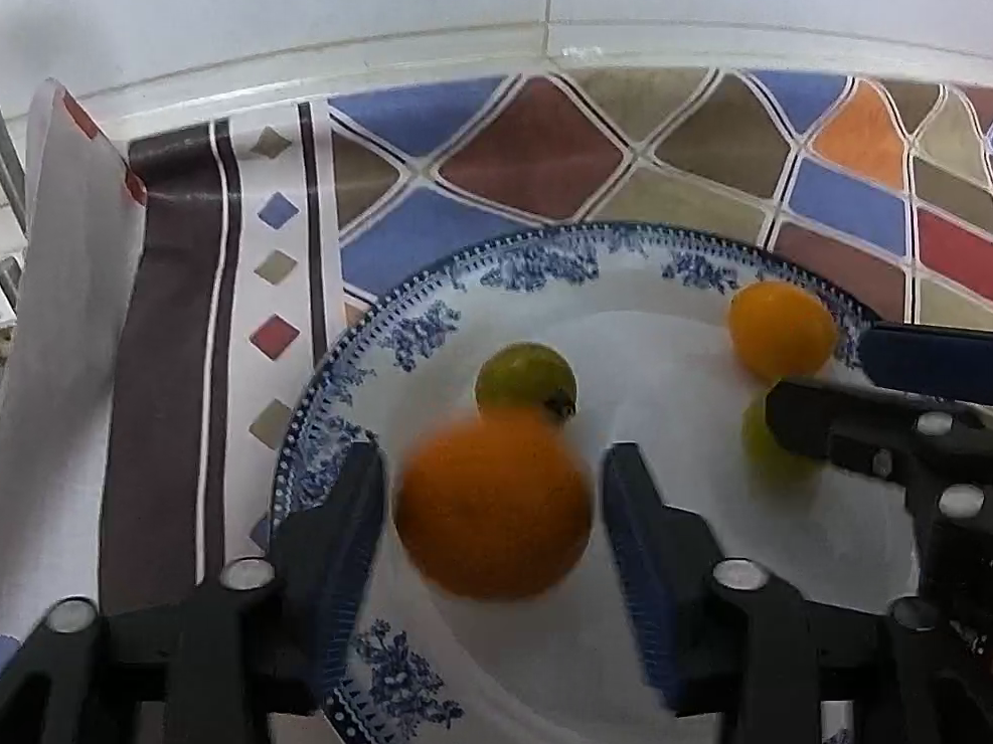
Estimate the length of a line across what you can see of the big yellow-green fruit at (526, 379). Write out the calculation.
True span ≈ 2.7 cm
Edge pixels: (478, 373), (576, 386)
Span in the image = √((576 − 478)² + (386 − 373)²) = 99 px
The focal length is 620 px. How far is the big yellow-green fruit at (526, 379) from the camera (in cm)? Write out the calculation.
Depth = focal length × true span / span in the image = 620 × 2.7 / 99 = 16.9 cm
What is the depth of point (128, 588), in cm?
13.8
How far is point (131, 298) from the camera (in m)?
0.21
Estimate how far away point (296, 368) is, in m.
0.20
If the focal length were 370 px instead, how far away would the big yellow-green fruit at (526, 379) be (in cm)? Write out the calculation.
Depth = focal length × true span / span in the image = 370 × 2.7 / 99 = 10.1 cm
